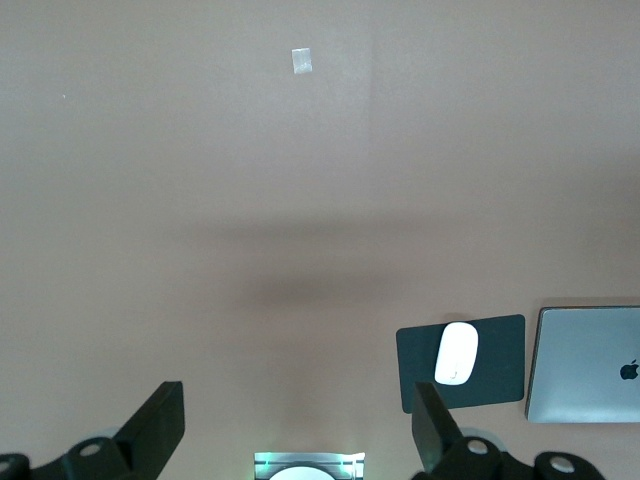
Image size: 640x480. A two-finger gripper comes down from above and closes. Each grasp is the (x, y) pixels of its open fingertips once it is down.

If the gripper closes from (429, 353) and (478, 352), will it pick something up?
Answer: Yes

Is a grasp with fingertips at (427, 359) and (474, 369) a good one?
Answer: Yes

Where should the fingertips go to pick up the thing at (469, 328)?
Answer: [[431, 349], [478, 353]]

